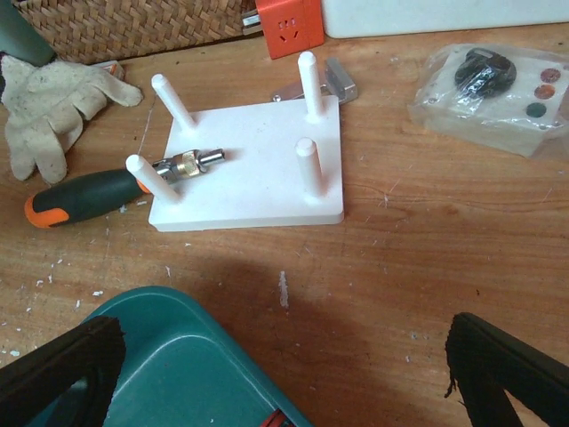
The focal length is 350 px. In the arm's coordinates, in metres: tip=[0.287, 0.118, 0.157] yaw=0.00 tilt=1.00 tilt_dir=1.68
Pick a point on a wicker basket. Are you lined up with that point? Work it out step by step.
Wicker basket: pixel (87, 31)
Spot straight below the gripper: (328, 374)
Offset right in the image ≈ -0.242 m
Offset up in the image ≈ 0.348 m
Image right, in the arm's axes = (cos(yaw), sin(yaw)) = (cos(0.00), sin(0.00)) = (1.000, 0.000)
Image up, in the arm's axes = (-sin(yaw), cos(yaw)) = (0.000, 1.000)
Move = offset right × image right + offset up × image up = -0.242 × (1.000, 0.000) + 0.348 × (0.000, 1.000) = (-0.242, 0.348) m
Target = tip + move = (0.287, 0.118) + (-0.242, 0.348) = (0.045, 0.466) m
Length of the move = √((-0.242)² + 0.348²) = 0.424 m
Lined up (within 0.02 m)? 0.424 ≥ 0.02, so no
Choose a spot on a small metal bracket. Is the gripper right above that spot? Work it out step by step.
Small metal bracket: pixel (336, 82)
Spot straight below the gripper: (328, 374)
Offset right in the image ≈ 0.025 m
Offset up in the image ≈ 0.236 m
Image right, in the arm's axes = (cos(yaw), sin(yaw)) = (cos(0.00), sin(0.00)) = (1.000, 0.000)
Image up, in the arm's axes = (-sin(yaw), cos(yaw)) = (0.000, 1.000)
Move = offset right × image right + offset up × image up = 0.025 × (1.000, 0.000) + 0.236 × (0.000, 1.000) = (0.025, 0.236) m
Target = tip + move = (0.287, 0.118) + (0.025, 0.236) = (0.312, 0.354) m
Length of the move = √(0.025² + 0.236²) = 0.237 m
Lined up (within 0.02 m)? 0.237 ≥ 0.02, so no
